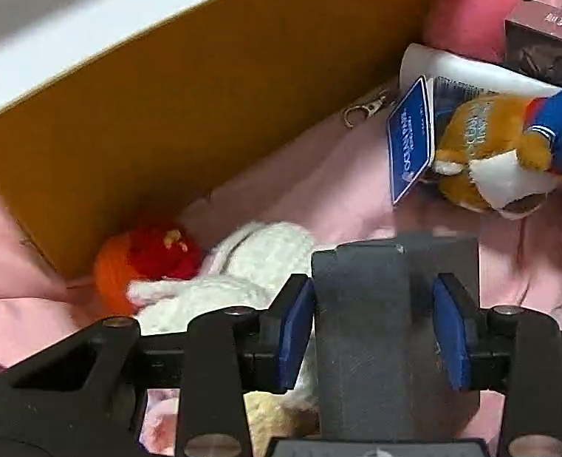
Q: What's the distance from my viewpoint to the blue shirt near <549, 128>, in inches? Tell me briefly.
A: The distance between the lens and the blue shirt near <549, 128> is 8.2 in.
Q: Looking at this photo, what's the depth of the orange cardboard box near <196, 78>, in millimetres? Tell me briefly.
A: In camera coordinates, the orange cardboard box near <196, 78> has a depth of 205 mm.
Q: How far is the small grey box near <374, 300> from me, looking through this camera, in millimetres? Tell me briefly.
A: Along the camera's viewing axis, the small grey box near <374, 300> is 137 mm out.
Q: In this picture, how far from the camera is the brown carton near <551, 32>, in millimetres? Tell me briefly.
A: Looking through the camera, the brown carton near <551, 32> is about 225 mm away.
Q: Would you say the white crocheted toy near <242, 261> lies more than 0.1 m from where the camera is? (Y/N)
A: Y
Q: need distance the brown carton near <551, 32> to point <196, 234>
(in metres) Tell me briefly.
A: From the brown carton near <551, 32> to point <196, 234> it is 0.197 m.
